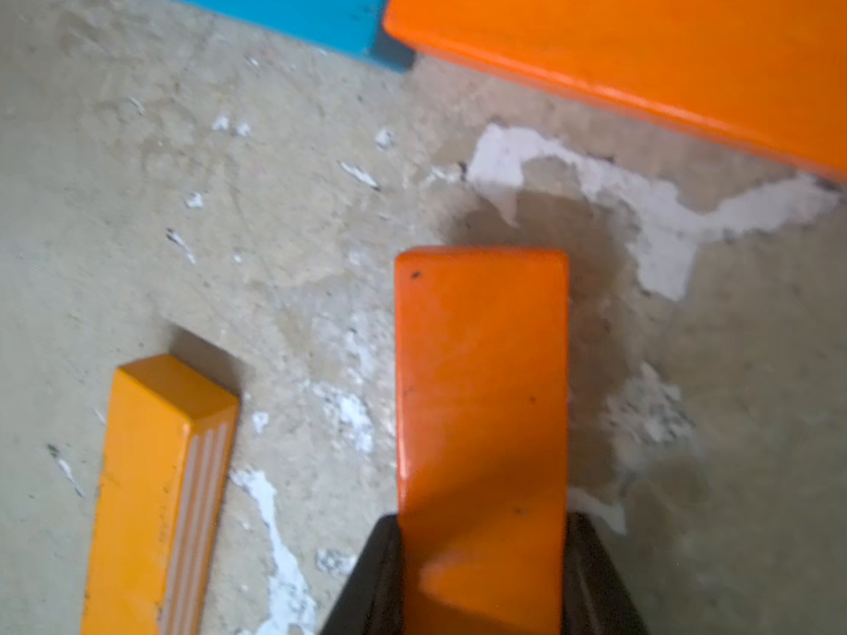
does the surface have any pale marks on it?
yes, white patches
How far should the hand move laterally to line up with the paler orange bar at x=161, y=524 in mm? Roughly is fine.
77 left
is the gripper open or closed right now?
partly open, around a block
How far forward until the jaws are level with the paler orange bar at x=161, y=524 in mm? Roughly is fine. Digits only.
18
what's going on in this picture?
a dark gripper has an orange block between its jaws, with more orange, yellow-orange and blue blocks around it on a worn, grey-beige surface with white patches.
Give the fingertip-relative position of the orange top bar at x=751, y=20, gripper frame. Measure in mm. Roughly is fine.
36 right, then 84 up, then 10 forward
How distant is the darker orange bar at x=482, y=383 from the gripper fingertips in mm? Roughly is fine. Digits only.
33
